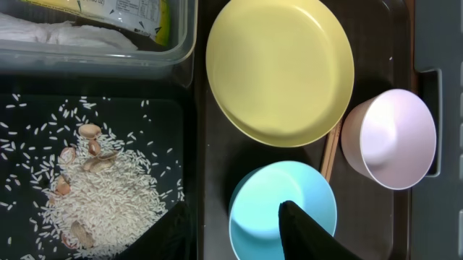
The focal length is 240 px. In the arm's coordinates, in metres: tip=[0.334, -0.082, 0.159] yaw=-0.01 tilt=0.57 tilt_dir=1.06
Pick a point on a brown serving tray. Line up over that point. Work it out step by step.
Brown serving tray: at (210, 166)
Spot straight below the gripper: (186, 167)
Gap right in the image ~ 0.027 m
Gap up in the image ~ 0.000 m
Image right, in the arm's axes = (cos(yaw), sin(yaw)) = (cos(-0.01), sin(-0.01)) = (1.000, -0.010)
Image up, in the arm's axes = (-sin(yaw), cos(yaw)) = (0.010, 1.000)
Move = gap right * image right + gap up * image up = 0.027 * (1.000, -0.010) + 0.000 * (0.010, 1.000) = (0.027, 0.000) m
Target = tip + move = (0.334, -0.082) + (0.027, 0.000) = (0.361, -0.082) m
Distance to move = sqrt(0.027**2 + 0.000**2) = 0.027 m
Lined up already (within 0.02 m)? 0.027 >= 0.02, so no
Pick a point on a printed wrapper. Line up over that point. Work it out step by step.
Printed wrapper: at (124, 11)
Spot straight below the gripper: (186, 167)
Gap right in the image ~ -0.064 m
Gap up in the image ~ 0.152 m
Image right, in the arm's axes = (cos(yaw), sin(yaw)) = (cos(-0.01), sin(-0.01)) = (1.000, -0.010)
Image up, in the arm's axes = (-sin(yaw), cos(yaw)) = (0.010, 1.000)
Move = gap right * image right + gap up * image up = -0.064 * (1.000, -0.010) + 0.152 * (0.010, 1.000) = (-0.062, 0.153) m
Target = tip + move = (0.334, -0.082) + (-0.062, 0.153) = (0.272, 0.071) m
Distance to move = sqrt((-0.062)**2 + 0.153**2) = 0.165 m
Lined up already (within 0.02 m)? 0.165 >= 0.02, so no
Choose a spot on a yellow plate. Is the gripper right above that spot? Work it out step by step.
Yellow plate: at (278, 68)
Spot straight below the gripper: (186, 167)
Gap right in the image ~ 0.108 m
Gap up in the image ~ 0.117 m
Image right, in the arm's axes = (cos(yaw), sin(yaw)) = (cos(-0.01), sin(-0.01)) = (1.000, -0.010)
Image up, in the arm's axes = (-sin(yaw), cos(yaw)) = (0.010, 1.000)
Move = gap right * image right + gap up * image up = 0.108 * (1.000, -0.010) + 0.117 * (0.010, 1.000) = (0.109, 0.116) m
Target = tip + move = (0.334, -0.082) + (0.109, 0.116) = (0.443, 0.034) m
Distance to move = sqrt(0.109**2 + 0.116**2) = 0.159 m
Lined up (within 0.02 m)? 0.159 >= 0.02, so no
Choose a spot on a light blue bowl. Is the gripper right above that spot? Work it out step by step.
Light blue bowl: at (268, 195)
Spot straight below the gripper: (186, 167)
Gap right in the image ~ 0.095 m
Gap up in the image ~ -0.035 m
Image right, in the arm's axes = (cos(yaw), sin(yaw)) = (cos(-0.01), sin(-0.01)) = (1.000, -0.010)
Image up, in the arm's axes = (-sin(yaw), cos(yaw)) = (0.010, 1.000)
Move = gap right * image right + gap up * image up = 0.095 * (1.000, -0.010) + (-0.035) * (0.010, 1.000) = (0.095, -0.036) m
Target = tip + move = (0.334, -0.082) + (0.095, -0.036) = (0.429, -0.118) m
Distance to move = sqrt(0.095**2 + (-0.036)**2) = 0.102 m
Lined up (within 0.02 m)? 0.102 >= 0.02, so no
